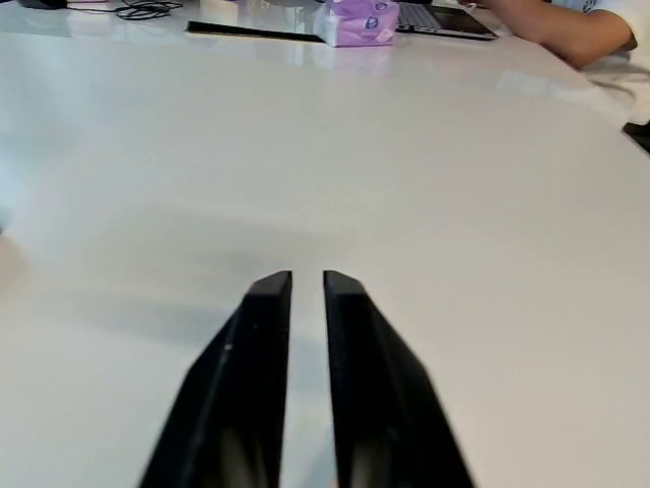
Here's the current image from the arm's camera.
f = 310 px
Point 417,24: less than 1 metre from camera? Yes.
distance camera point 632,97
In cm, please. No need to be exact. 75 centimetres.
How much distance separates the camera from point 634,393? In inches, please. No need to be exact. 6 inches.
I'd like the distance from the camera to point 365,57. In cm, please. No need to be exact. 50 centimetres.
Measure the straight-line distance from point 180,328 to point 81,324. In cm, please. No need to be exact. 5 centimetres.
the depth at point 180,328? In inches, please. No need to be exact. 6 inches.
